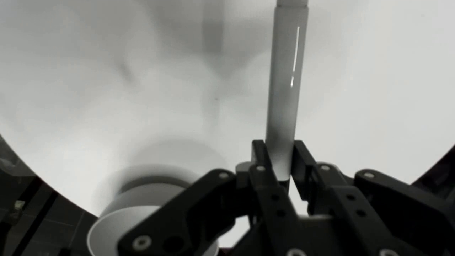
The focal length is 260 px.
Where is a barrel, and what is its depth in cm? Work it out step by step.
Position in the image: (287, 71)
Endpoints: (269, 89), (299, 92)
Size in pixels = sqrt((299 - 269)^2 + (92 - 89)^2) = 30 px
Real size: about 1.7 cm
Distance from the camera = focal length * real size / size in pixels = 260 * 1.7 / 30 = 14.7 cm
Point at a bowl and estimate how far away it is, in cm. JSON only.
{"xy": [121, 227], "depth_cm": 36.2}
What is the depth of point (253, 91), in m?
0.30
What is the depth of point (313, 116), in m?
0.32
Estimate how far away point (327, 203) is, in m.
0.10
